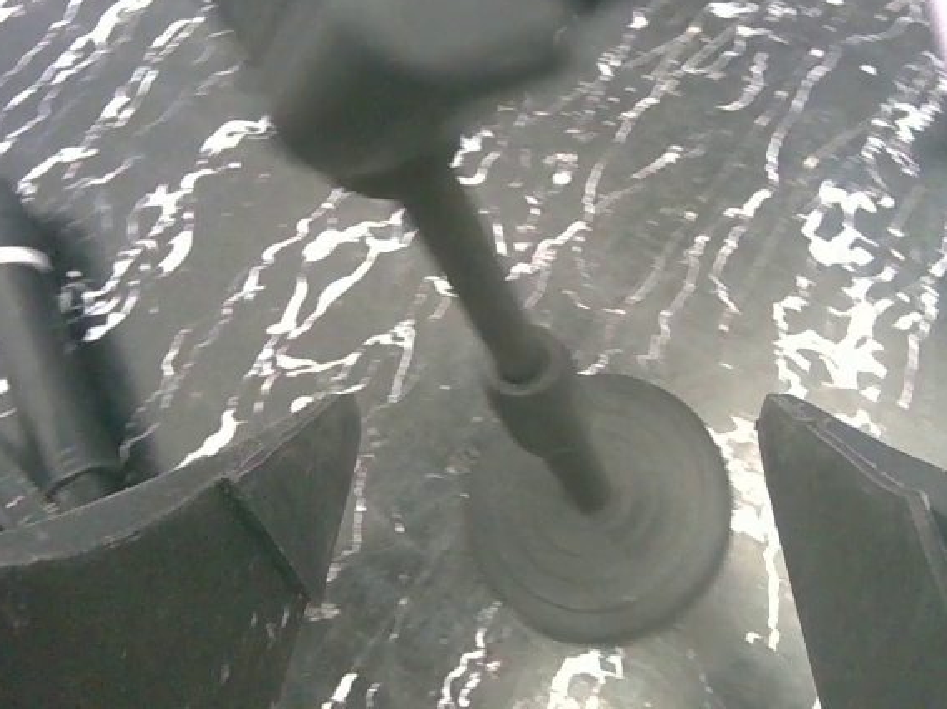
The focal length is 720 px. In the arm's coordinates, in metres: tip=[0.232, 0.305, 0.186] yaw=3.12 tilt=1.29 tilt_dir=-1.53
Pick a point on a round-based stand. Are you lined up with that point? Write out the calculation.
Round-based stand: pixel (598, 575)
Going straight down, the gripper lands at: (640, 522)
Offset right in the image: about -0.019 m
Offset up in the image: about -0.020 m
Image right, in the arm's axes = (cos(yaw), sin(yaw)) = (cos(3.12), sin(3.12)) = (-1.000, 0.022)
Image up, in the arm's axes = (-sin(yaw), cos(yaw)) = (-0.022, -1.000)
Move = offset right * image right + offset up * image up = -0.019 * (-1.000, 0.022) + (-0.020) * (-0.022, -1.000) = (0.019, 0.020) m
Target = tip + move = (0.232, 0.305) + (0.019, 0.020) = (0.251, 0.325) m
Distance to move = sqrt(0.019^2 + 0.020^2) = 0.028 m
Lined up (within 0.02 m)? 0.028 >= 0.02, so no
